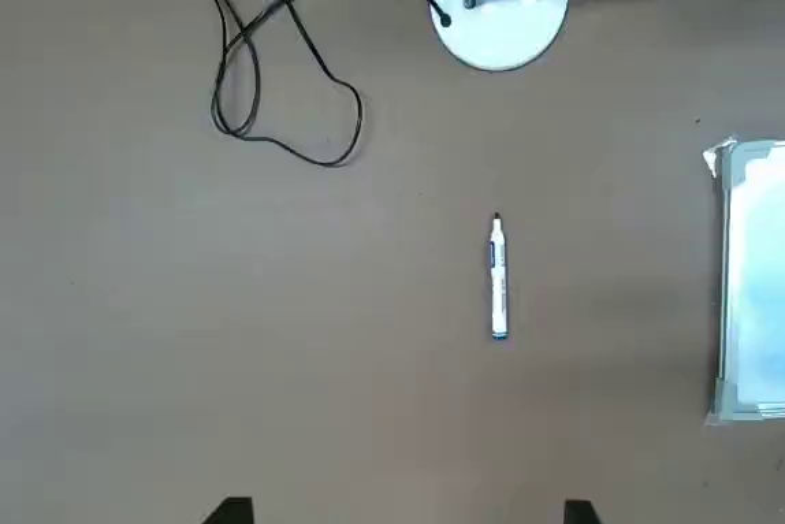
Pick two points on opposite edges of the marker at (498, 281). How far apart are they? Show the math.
Actual size ≈ 13.6 cm
Endpoints: (496, 212), (500, 338)
Apparent size = √((500 − 496)² + (338 − 212)²) = 126 px
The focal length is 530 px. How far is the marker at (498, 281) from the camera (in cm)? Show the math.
Distance = focal length × actual size / apparent size = 530 × 13.6 / 126 = 57.2 cm
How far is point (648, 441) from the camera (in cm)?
60.1
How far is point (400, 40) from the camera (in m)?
0.549
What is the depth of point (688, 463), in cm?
60.3
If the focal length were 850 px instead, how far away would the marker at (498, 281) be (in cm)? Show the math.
Distance = focal length × actual size / apparent size = 850 × 13.6 / 126 = 91.7 cm
